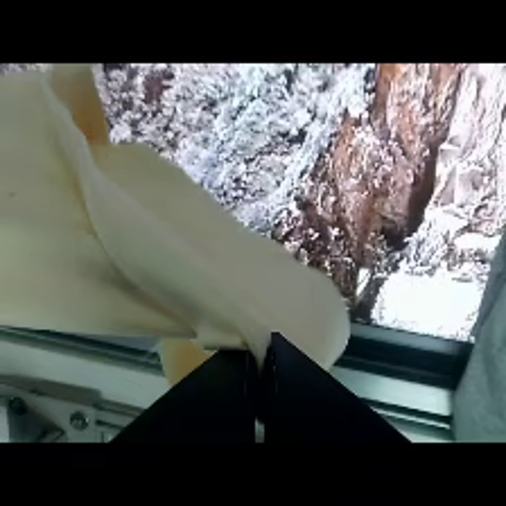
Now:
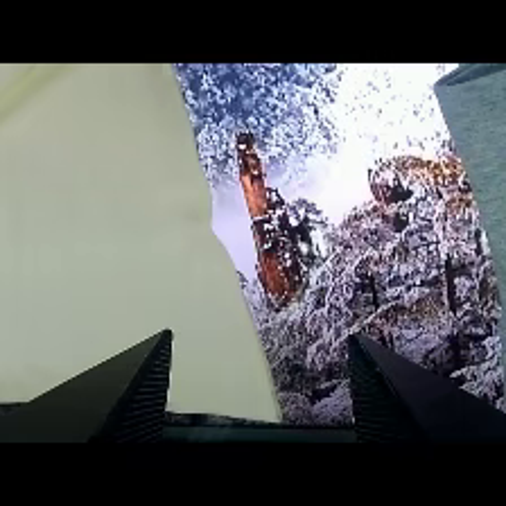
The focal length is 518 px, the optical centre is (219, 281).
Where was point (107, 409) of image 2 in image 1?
on the gripper
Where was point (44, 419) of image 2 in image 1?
on the gripper
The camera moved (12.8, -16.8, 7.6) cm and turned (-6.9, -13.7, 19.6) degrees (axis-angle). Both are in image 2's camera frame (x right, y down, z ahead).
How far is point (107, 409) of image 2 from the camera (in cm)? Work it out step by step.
In image 1: it moves with the camera, so can't triangulate
Depth by eye ≈ 12.8 cm
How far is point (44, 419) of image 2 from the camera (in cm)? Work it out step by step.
In image 1: it moves with the camera, so can't triangulate
Depth by eye ≈ 11.2 cm
